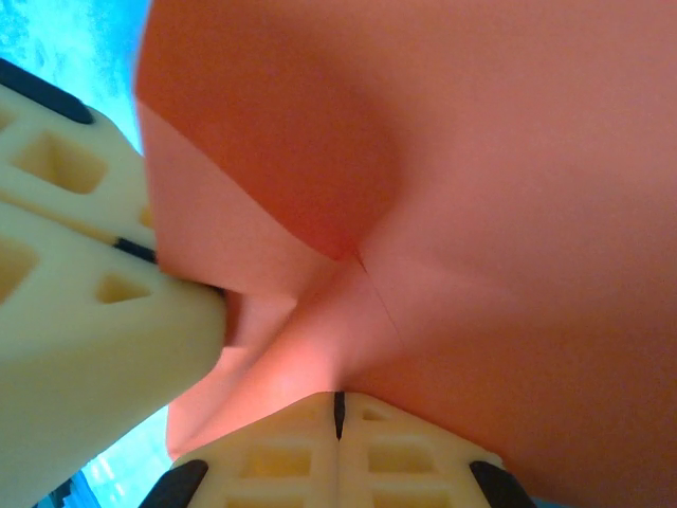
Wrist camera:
> If you measured from the camera, how much farther would pixel (334, 381) be than pixel (421, 438) in mm?
around 20 millimetres
> How far does the camera sit from pixel (71, 120) in mm?
around 64 millimetres
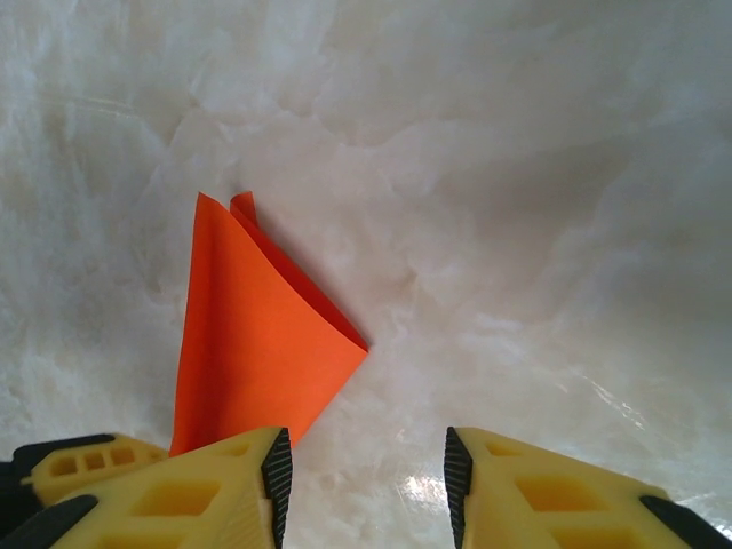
> How far does the camera sit from pixel (310, 177) in mm?
around 166 millimetres
